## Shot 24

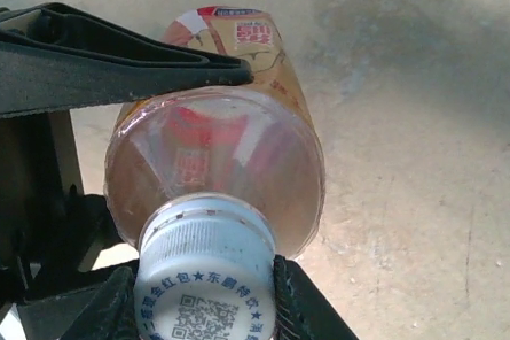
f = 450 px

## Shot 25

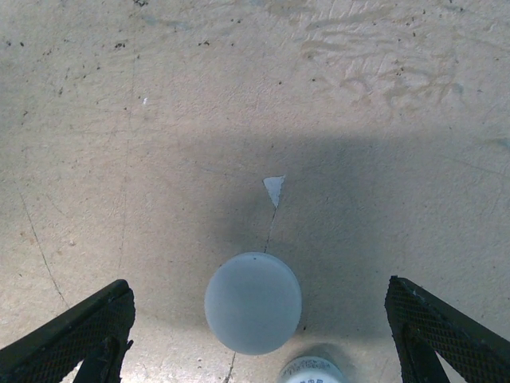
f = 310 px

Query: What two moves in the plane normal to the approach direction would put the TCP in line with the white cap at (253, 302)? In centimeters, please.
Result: left by 0.2, down by 2.0
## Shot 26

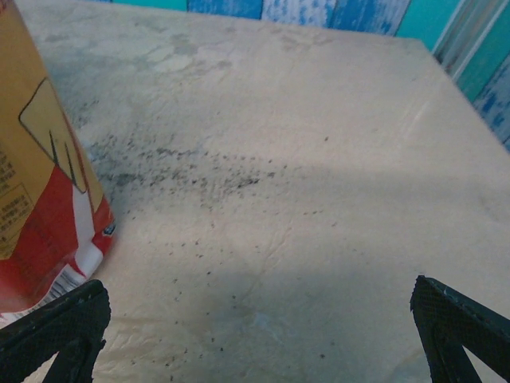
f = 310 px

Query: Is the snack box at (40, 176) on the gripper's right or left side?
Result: left
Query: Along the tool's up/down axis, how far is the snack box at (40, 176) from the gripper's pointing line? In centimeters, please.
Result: up by 2.7
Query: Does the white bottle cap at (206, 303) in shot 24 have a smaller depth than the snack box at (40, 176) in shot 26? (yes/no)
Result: yes
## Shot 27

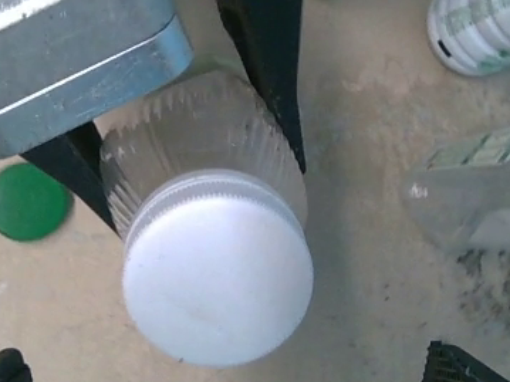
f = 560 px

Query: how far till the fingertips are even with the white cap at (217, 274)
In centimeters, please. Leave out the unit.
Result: 2.2
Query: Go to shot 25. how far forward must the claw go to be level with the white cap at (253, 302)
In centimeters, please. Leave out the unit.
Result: 1.6
